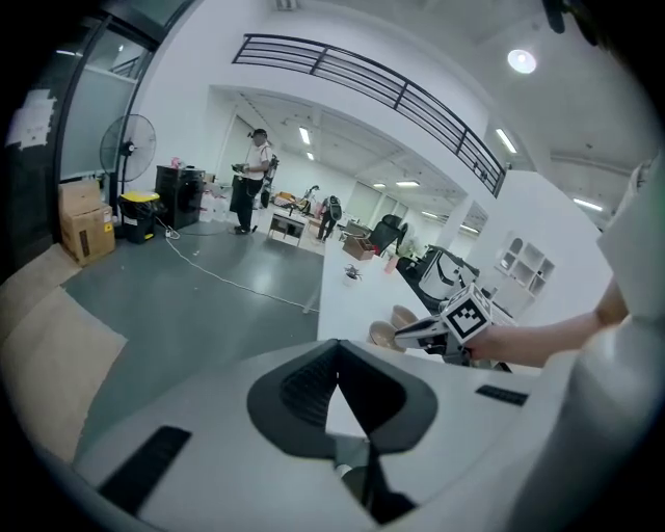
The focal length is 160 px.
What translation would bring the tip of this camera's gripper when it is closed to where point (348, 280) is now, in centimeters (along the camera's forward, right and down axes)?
(54.2, 4.4, 0.4)

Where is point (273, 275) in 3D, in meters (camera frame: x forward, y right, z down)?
(1.811, -0.749, 0.114)

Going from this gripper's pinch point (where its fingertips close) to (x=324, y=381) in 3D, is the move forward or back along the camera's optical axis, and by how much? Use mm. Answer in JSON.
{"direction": "back", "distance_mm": 22}

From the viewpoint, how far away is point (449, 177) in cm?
235.8

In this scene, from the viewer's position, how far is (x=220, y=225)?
2355mm

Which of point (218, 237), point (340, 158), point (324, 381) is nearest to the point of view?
point (324, 381)

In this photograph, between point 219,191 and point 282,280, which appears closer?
point 282,280

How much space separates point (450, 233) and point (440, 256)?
36.51 inches

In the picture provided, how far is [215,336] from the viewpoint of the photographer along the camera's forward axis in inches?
34.97

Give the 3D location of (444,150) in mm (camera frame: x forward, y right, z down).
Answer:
(2122, 1957, -2113)

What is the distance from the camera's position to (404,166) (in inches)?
134.48

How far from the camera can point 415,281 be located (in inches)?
100.34

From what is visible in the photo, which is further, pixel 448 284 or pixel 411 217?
pixel 411 217

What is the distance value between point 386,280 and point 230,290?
53.54 inches

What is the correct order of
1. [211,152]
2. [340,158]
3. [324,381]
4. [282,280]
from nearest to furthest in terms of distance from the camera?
[324,381] < [282,280] < [211,152] < [340,158]

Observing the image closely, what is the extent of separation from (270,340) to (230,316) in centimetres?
38.5

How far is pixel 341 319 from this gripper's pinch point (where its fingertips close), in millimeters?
373

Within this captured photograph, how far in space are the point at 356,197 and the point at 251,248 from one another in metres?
4.059

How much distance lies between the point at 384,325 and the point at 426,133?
3237mm

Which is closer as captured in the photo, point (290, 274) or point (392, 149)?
point (290, 274)

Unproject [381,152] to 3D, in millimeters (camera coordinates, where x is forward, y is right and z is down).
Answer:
(3227, 1103, -2765)

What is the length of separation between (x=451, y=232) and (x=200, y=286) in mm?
4189

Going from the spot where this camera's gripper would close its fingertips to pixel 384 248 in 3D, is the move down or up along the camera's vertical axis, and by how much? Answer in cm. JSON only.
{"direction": "up", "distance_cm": 29.2}

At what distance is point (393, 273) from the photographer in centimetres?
107.7

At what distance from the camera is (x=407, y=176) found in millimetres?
3820

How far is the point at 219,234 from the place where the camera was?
2.099 metres

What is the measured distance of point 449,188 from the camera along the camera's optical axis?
3.307 meters
